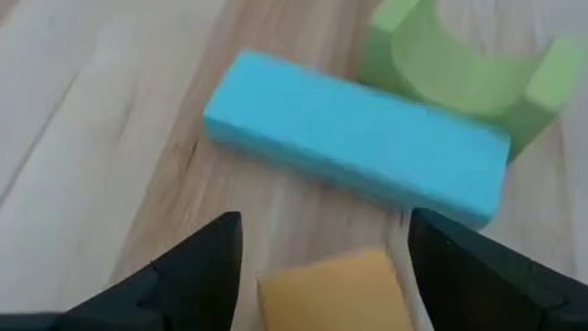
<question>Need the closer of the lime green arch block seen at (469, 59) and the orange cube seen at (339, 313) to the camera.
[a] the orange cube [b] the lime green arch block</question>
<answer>a</answer>
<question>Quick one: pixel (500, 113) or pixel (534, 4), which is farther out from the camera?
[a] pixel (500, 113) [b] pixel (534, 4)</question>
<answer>b</answer>
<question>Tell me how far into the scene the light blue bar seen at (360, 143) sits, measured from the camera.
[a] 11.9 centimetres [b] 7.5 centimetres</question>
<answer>a</answer>
